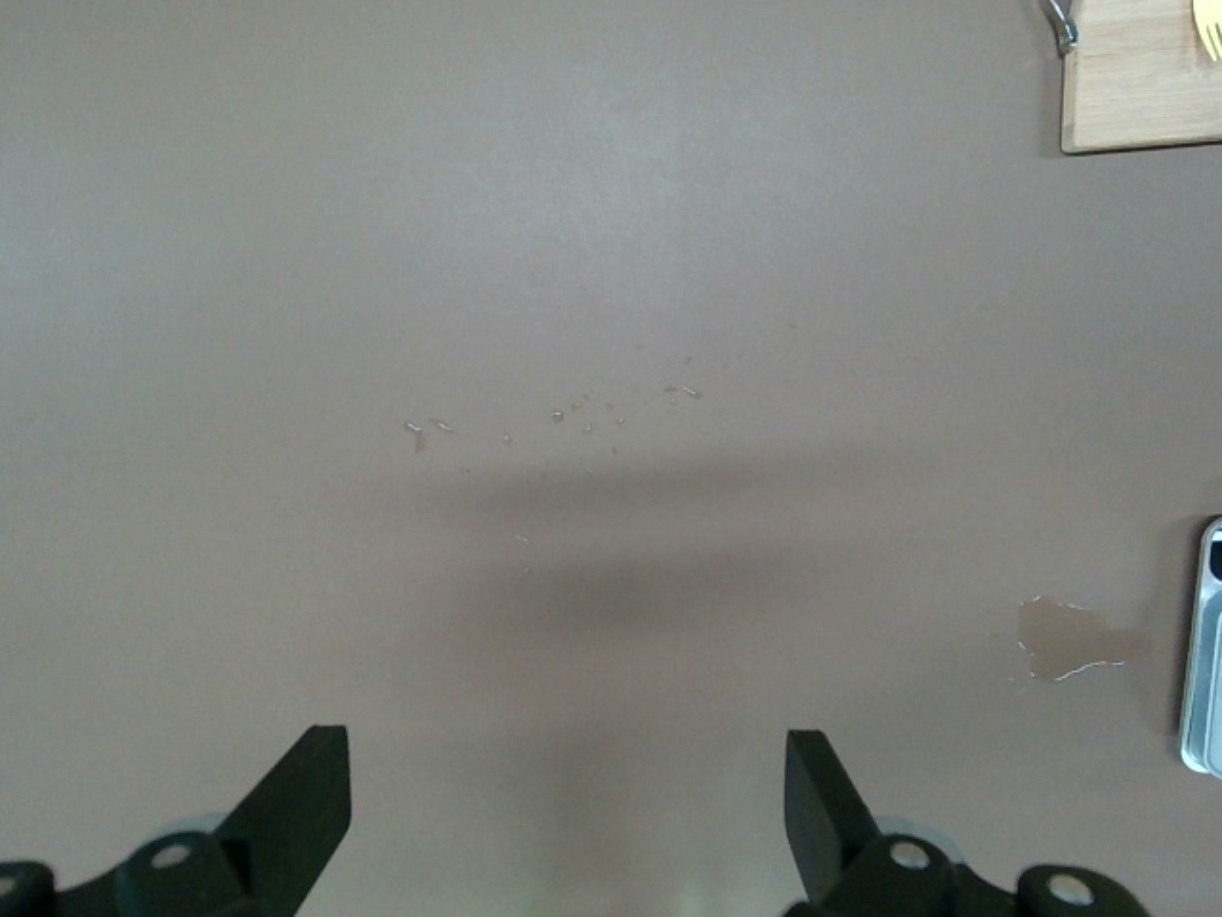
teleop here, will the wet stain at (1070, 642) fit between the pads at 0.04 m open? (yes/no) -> no
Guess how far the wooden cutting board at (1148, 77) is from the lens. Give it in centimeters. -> The camera is 46.9 cm from the wooden cutting board at (1148, 77).
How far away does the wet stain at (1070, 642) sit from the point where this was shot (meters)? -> 0.558 m or so.
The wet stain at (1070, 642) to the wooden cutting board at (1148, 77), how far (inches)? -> Somewhere around 15.5 in.
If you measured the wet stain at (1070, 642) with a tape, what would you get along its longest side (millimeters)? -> Approximately 88 mm.
